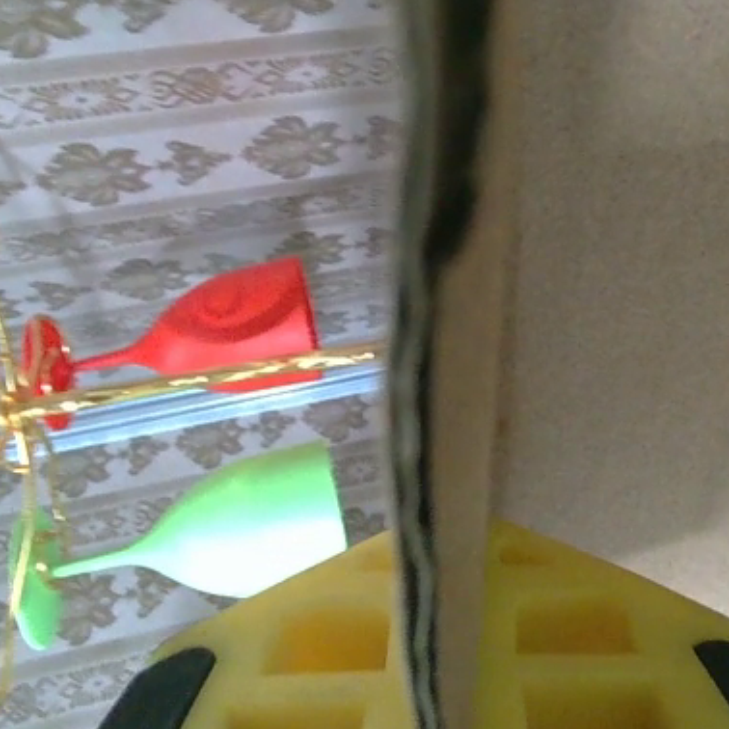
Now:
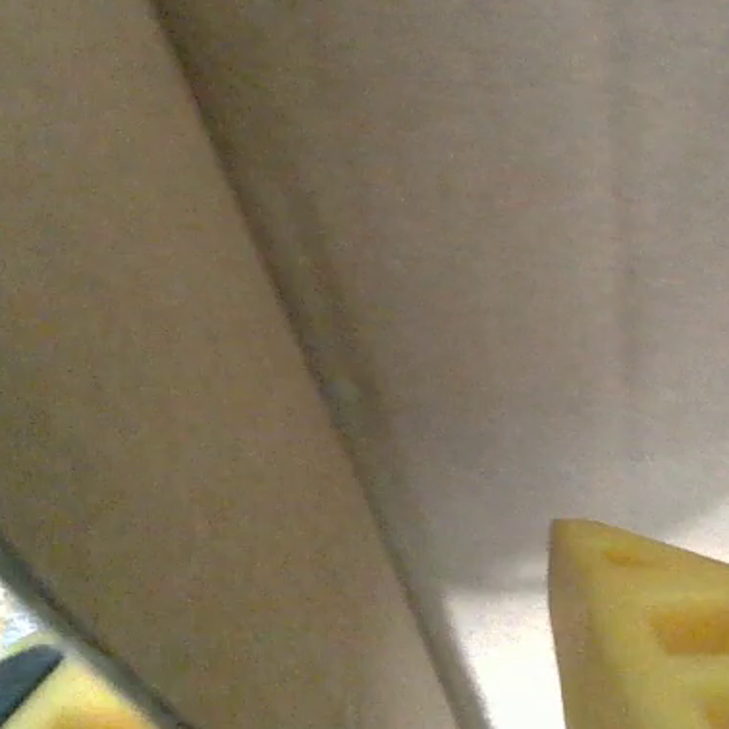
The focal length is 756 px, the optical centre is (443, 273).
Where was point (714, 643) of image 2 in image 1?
on the gripper
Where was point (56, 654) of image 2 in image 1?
on the gripper
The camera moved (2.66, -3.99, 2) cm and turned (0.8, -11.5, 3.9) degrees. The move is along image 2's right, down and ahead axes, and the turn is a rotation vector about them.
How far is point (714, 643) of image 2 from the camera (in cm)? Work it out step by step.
Same point in image 1: it moves with the camera, so can't triangulate
Depth ≈ 7.2 cm
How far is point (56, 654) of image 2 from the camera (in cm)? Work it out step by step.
Same point in image 1: it moves with the camera, so can't triangulate
Depth ≈ 6.3 cm
